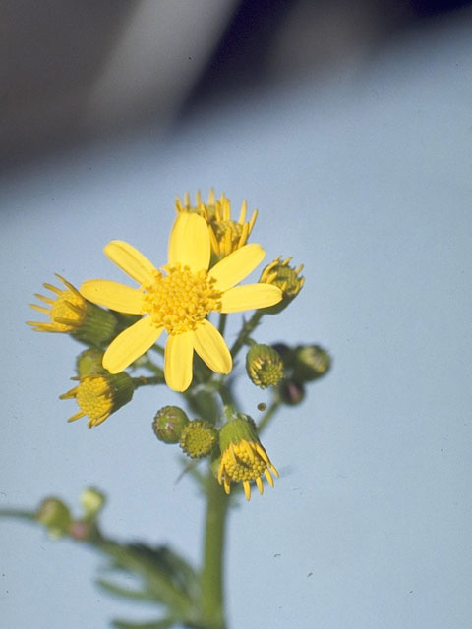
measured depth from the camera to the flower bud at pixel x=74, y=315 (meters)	0.12
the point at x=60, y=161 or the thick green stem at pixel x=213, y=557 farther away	point at x=60, y=161
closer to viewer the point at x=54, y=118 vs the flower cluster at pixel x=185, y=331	flower cluster at pixel x=185, y=331
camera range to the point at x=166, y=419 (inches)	5
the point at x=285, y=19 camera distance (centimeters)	16
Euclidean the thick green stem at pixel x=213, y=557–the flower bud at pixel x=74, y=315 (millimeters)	36
